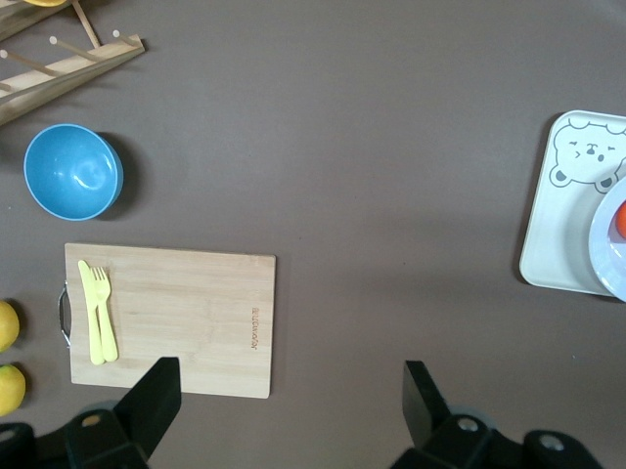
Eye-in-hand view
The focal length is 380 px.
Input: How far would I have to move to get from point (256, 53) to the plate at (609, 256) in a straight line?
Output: A straight line from point (256, 53) to the plate at (609, 256) would be 61.9 centimeters long.
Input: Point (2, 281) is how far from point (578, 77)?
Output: A straight line from point (578, 77) to point (2, 281) would be 94.5 centimeters long.
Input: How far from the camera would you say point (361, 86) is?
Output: In this image, the depth of point (361, 86) is roughly 55.5 centimeters.
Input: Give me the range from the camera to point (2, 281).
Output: The distance from the camera to point (2, 281) is 61.2 centimeters.
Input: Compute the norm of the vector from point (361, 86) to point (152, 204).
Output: Point (152, 204) lies at a distance from point (361, 86) of about 36.6 centimeters.
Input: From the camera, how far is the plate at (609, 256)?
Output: The depth of the plate at (609, 256) is 58.1 centimeters.
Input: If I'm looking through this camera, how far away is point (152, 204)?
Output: Point (152, 204) sits 58.8 centimeters from the camera.
